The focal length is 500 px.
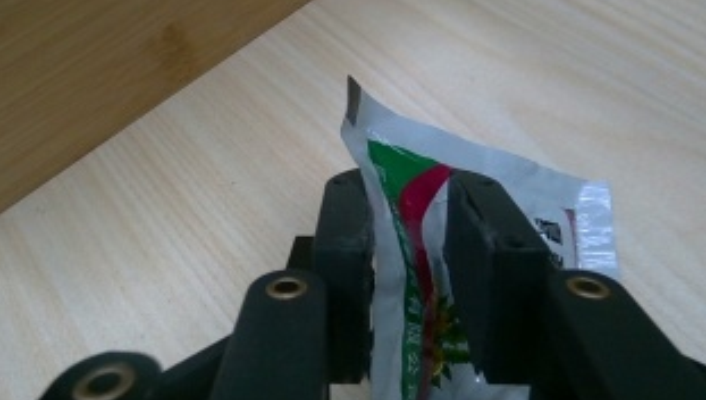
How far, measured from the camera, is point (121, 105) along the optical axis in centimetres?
15.5

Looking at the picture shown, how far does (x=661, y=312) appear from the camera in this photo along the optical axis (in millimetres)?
118

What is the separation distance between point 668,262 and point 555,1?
0.322ft

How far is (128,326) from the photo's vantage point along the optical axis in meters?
0.131

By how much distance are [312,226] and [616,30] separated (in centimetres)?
12.1

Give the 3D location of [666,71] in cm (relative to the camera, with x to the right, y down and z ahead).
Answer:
(9.9, -4.1, 15.1)

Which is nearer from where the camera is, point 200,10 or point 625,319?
point 625,319

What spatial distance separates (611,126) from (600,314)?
102mm

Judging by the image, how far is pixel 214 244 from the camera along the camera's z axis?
0.139m

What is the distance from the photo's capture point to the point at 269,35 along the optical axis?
0.572 feet

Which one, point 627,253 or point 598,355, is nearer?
point 598,355

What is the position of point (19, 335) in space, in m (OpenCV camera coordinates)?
(-0.087, 0.035, 0.133)

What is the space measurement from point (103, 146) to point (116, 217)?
0.091 ft

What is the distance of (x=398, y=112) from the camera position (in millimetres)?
154

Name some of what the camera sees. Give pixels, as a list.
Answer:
- silver tea sachet [421, 280]

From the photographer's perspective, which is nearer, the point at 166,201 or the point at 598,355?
the point at 598,355

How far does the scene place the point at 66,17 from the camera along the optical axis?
0.126 m

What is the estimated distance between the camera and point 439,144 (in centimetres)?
11.5
